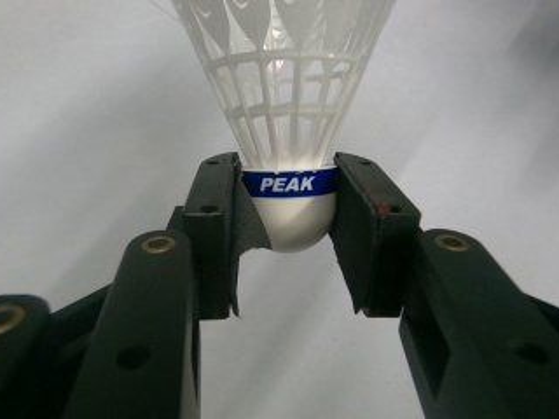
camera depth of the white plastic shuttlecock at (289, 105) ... 75 millimetres
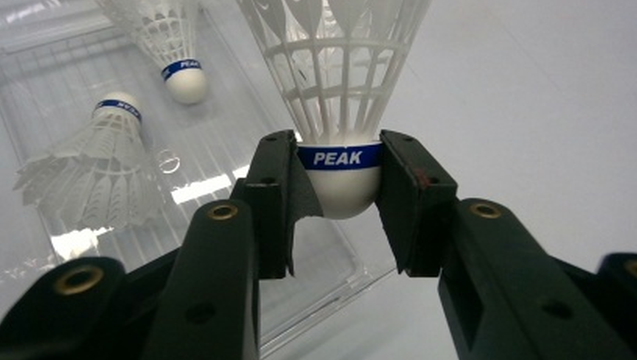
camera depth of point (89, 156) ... 151 millimetres
